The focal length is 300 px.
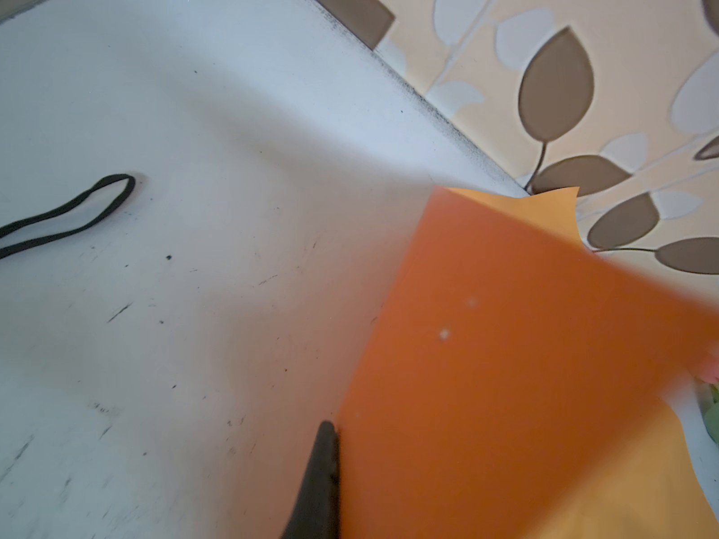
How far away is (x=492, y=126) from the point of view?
15.86 inches

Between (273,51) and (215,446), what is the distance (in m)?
0.297

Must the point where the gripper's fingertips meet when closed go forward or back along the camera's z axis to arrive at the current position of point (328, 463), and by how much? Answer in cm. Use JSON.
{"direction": "back", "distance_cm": 2.0}

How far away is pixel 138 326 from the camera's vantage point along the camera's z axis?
15.7cm

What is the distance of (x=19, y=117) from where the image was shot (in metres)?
0.157

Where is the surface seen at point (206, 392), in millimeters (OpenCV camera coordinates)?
(-87, 65, 165)

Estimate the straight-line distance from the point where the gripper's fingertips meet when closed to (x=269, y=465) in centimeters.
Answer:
10.4

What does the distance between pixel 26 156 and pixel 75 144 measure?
0.076 feet

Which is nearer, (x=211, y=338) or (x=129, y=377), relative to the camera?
(x=129, y=377)

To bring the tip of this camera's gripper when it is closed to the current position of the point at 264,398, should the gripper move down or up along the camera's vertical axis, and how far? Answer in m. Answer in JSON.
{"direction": "down", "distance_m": 0.022}

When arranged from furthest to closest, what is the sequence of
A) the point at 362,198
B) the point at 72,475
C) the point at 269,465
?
the point at 362,198, the point at 269,465, the point at 72,475

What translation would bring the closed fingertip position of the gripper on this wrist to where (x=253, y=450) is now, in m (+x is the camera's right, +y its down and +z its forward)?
(-0.054, 0.046, 0.074)

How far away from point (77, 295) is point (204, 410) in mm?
87

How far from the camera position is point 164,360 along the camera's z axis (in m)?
0.159

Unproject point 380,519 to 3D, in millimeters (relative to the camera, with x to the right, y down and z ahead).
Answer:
(4, 50, 65)

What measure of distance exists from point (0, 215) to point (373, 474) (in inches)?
8.26

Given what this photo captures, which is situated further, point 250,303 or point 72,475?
point 250,303

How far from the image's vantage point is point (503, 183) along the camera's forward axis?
1.298 feet

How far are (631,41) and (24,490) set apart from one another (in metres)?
0.531

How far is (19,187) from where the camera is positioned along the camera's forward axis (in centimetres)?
14.7

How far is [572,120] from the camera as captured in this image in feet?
1.217

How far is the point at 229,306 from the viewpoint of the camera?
0.185 metres

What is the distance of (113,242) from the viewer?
16.2 cm

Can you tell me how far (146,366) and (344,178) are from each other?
194 mm

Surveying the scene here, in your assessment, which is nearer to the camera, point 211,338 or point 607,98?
point 211,338

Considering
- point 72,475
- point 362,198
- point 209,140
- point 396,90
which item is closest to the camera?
point 72,475

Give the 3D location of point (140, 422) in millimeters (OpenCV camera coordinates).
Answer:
(-112, 73, 146)
